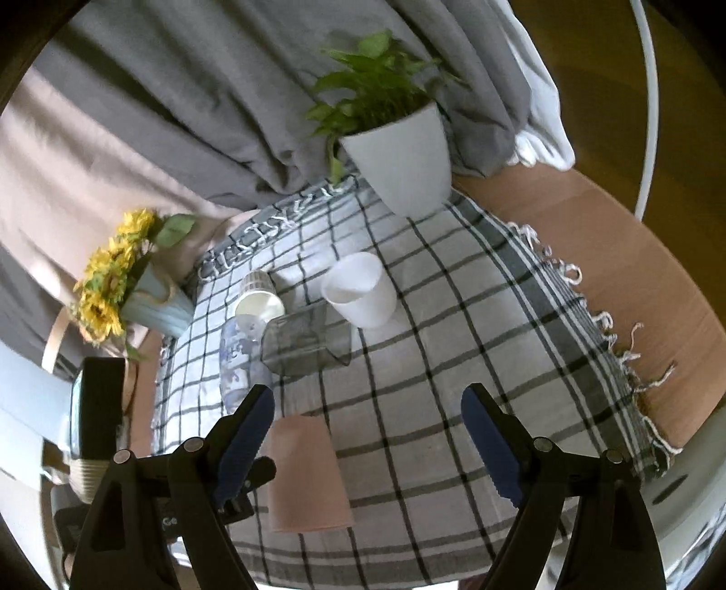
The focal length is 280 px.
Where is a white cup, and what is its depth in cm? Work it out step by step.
Position in the image: (359, 287)
Endpoints: (336, 263), (390, 317)
Size in pixels = √((390 − 336)² + (317 − 263)²) = 76 px
Actual size ≈ 8.2 cm
Distance from the camera = focal length × actual size ÷ size in pixels = 280 × 8.2 ÷ 76 = 30.2 cm
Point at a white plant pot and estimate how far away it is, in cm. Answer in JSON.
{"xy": [402, 158], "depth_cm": 29.8}
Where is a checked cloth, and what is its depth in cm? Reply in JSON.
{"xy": [485, 310], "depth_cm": 26.4}
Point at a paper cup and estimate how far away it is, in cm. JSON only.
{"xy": [308, 499], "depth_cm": 17.8}
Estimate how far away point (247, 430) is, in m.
0.085
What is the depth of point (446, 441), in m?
0.215
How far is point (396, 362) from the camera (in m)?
0.277
